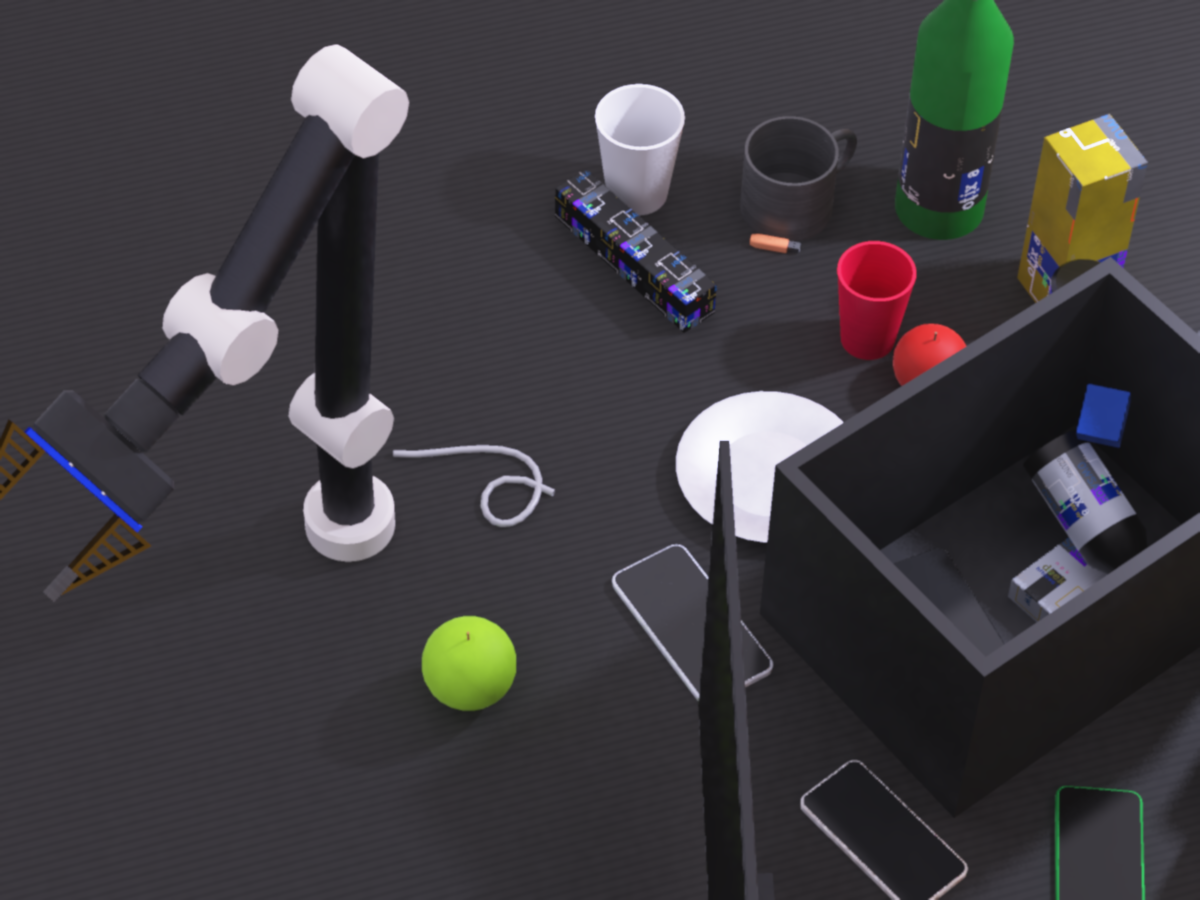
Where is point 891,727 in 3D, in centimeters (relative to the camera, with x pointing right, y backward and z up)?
(24.8, -260.1, -23.6)

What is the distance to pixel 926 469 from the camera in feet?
8.850

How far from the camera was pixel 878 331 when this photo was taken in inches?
111.98

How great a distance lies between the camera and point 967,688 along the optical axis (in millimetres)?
2447

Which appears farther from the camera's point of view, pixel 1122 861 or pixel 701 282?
pixel 701 282

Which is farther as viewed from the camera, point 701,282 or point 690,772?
point 701,282

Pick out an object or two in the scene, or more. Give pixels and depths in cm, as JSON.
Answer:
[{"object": "plug", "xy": [774, 243], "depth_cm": 295.8}, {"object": "cup", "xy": [639, 144], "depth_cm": 299.8}]

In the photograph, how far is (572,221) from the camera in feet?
9.719

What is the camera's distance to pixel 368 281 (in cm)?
248.6

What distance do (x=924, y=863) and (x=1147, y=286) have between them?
2.259ft

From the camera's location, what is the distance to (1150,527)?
9.089ft

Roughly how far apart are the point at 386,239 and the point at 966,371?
64.2 cm

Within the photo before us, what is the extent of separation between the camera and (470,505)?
2.776m

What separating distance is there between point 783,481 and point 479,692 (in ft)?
1.040

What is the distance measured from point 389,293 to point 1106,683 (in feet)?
2.592

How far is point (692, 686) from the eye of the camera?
2.653 m

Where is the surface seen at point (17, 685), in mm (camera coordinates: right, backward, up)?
(-505, -2652, -204)

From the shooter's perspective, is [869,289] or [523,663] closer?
[523,663]
